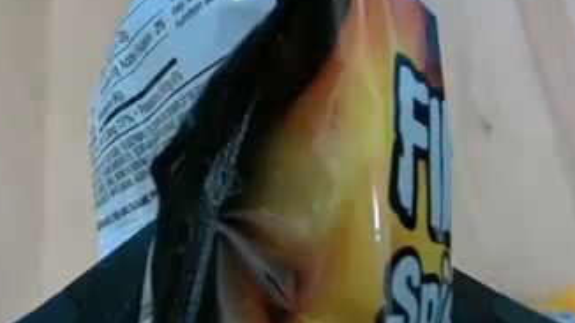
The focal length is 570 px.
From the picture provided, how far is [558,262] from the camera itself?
27.1 cm

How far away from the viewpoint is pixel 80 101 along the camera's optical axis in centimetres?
26.7

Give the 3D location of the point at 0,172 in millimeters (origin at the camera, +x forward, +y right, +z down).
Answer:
(254, -135, 5)

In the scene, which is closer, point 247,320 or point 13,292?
point 247,320

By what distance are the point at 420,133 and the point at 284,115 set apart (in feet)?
0.05

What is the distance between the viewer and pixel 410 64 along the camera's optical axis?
0.07 metres

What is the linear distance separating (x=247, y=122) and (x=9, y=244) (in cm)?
21.4

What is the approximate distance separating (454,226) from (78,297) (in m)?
0.22

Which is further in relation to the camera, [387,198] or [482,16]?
[482,16]

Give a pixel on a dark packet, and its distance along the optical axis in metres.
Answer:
[343, 172], 0.064 metres

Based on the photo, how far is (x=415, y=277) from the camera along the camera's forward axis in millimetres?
64

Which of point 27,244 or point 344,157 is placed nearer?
point 344,157

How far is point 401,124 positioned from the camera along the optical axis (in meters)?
0.07

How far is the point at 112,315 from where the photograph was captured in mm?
67

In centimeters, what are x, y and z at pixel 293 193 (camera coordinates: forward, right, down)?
(6.6, 0.0, 0.4)

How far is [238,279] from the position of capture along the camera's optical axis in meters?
0.07

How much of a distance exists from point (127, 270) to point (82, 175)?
0.19 meters

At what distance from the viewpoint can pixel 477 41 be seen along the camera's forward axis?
29.6 centimetres
